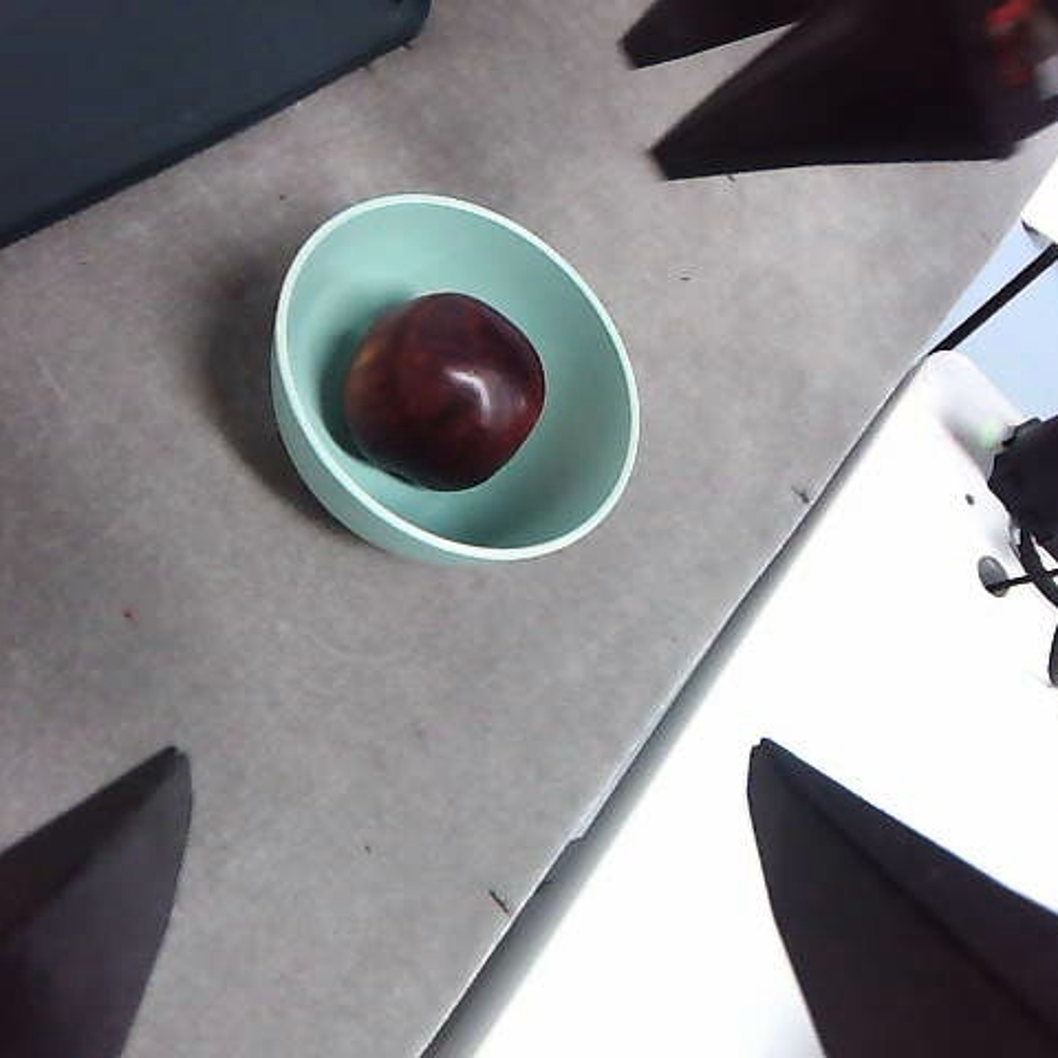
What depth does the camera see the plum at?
11.7 inches

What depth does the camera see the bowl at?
13.3 inches

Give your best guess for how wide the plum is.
2.3 inches

